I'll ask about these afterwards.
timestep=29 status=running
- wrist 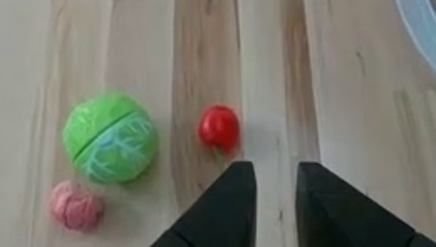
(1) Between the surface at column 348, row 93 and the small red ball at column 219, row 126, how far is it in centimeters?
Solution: 8.1 centimeters
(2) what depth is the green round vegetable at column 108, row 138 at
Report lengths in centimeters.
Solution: 28.2 centimeters
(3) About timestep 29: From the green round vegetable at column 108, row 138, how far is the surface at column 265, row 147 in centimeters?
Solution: 8.9 centimeters
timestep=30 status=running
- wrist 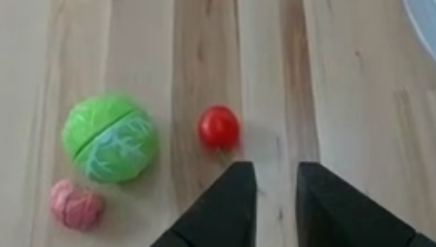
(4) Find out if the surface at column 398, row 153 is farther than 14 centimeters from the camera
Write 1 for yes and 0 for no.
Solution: 1
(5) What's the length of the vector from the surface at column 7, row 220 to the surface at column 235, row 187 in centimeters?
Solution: 25.0 centimeters
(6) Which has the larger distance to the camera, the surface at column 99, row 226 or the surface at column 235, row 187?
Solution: the surface at column 99, row 226
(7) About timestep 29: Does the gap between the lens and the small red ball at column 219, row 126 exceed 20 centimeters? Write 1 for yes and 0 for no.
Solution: 1
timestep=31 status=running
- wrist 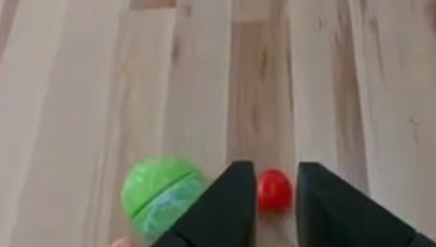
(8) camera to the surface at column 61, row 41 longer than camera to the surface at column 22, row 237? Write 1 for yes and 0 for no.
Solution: 1
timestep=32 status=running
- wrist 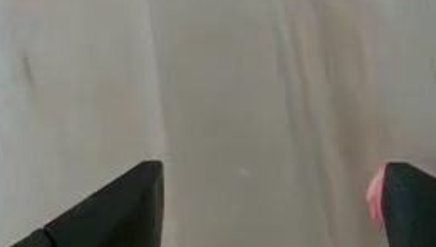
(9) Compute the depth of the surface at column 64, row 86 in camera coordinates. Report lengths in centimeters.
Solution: 21.0 centimeters
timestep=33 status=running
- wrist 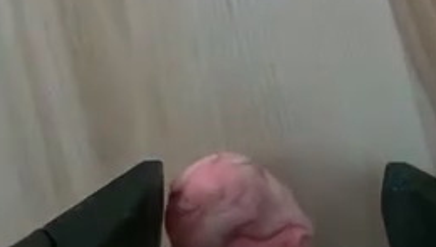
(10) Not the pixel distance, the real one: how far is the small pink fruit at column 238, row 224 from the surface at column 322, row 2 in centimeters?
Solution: 5.0 centimeters
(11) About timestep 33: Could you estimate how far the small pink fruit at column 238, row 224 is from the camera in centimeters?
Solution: 9.6 centimeters
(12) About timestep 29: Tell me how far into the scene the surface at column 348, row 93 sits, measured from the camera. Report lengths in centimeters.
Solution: 31.9 centimeters
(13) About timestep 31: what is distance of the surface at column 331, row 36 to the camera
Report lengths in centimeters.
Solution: 37.2 centimeters
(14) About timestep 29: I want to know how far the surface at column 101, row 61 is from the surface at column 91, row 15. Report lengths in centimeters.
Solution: 3.7 centimeters
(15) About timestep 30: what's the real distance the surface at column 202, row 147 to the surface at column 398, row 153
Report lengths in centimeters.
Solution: 11.1 centimeters
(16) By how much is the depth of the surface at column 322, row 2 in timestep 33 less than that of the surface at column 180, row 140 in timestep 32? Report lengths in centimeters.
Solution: 8.6 centimeters
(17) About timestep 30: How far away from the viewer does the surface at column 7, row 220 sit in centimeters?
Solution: 30.8 centimeters
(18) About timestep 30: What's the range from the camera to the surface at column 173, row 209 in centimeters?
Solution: 30.2 centimeters
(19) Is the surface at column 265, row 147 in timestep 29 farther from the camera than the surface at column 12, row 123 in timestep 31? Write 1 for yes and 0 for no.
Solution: 0
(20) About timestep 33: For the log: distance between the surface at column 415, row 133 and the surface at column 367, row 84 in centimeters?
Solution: 1.4 centimeters
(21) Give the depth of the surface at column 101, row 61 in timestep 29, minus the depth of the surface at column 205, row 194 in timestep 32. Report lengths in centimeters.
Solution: 15.0 centimeters
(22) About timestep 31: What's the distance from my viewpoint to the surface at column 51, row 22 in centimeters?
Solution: 41.9 centimeters
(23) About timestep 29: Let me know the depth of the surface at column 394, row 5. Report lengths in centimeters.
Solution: 34.1 centimeters
